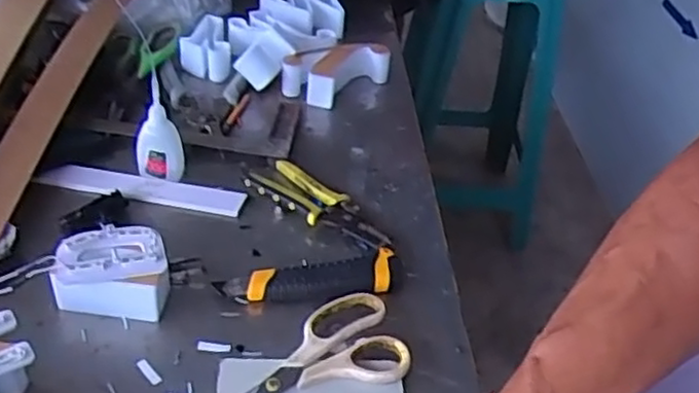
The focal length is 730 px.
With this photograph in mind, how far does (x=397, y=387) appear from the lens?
0.549 meters

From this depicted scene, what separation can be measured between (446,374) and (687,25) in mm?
1669

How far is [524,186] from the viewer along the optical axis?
179.5cm

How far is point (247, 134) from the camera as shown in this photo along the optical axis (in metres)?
0.801

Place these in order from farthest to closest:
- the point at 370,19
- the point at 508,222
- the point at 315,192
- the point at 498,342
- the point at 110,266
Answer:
the point at 508,222
the point at 498,342
the point at 370,19
the point at 315,192
the point at 110,266

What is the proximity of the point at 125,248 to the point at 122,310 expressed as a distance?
0.049 metres

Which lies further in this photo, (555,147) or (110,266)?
(555,147)

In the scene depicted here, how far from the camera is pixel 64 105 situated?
0.749m

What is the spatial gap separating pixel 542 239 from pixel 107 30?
1410 millimetres

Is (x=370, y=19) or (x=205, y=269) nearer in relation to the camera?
(x=205, y=269)

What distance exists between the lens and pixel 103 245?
0.584 metres

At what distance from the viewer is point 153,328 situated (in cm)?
58.0

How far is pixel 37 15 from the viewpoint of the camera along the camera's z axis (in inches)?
35.15

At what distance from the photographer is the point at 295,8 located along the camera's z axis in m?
0.973

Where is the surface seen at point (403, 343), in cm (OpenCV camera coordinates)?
(4.3, 11.5, 57.2)

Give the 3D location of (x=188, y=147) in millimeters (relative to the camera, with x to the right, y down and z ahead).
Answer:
(-166, -51, 751)

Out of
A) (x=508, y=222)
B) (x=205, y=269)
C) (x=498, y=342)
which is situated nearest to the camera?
(x=205, y=269)

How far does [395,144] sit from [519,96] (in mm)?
1267

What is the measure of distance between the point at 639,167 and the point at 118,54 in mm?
1530

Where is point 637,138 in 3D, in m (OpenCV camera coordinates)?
(0.777, -0.156, 1.954)

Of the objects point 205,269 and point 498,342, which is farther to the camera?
point 498,342

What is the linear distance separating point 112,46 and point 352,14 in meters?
0.337

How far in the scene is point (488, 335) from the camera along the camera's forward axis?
1559 millimetres
